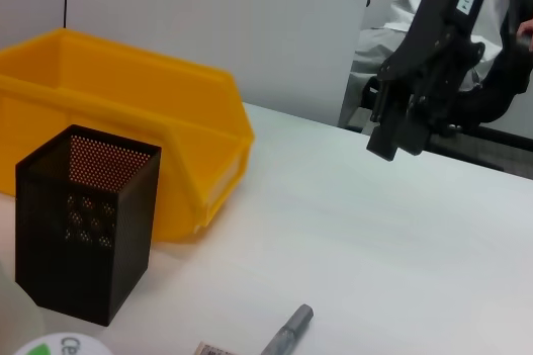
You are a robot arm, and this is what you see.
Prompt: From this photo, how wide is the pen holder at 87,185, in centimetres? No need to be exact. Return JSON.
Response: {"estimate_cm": 10}

